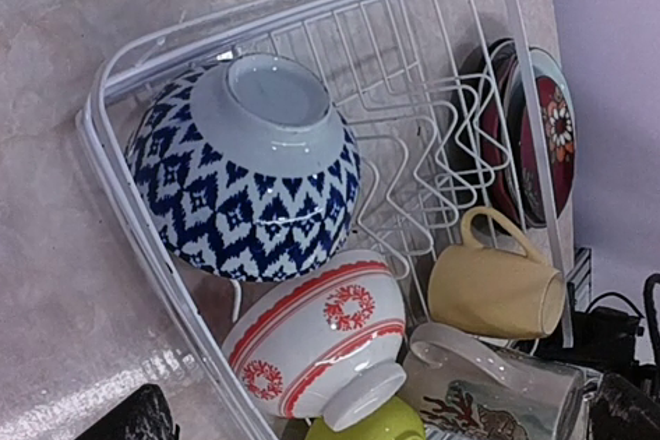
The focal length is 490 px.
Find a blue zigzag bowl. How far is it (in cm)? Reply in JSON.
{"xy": [243, 159], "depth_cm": 18.1}
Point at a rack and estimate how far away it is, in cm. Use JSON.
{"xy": [387, 35], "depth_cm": 41.2}
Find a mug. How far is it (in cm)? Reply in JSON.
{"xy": [489, 292], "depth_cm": 38.7}
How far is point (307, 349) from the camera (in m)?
0.21
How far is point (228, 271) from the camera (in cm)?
19.1
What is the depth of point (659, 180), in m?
0.73
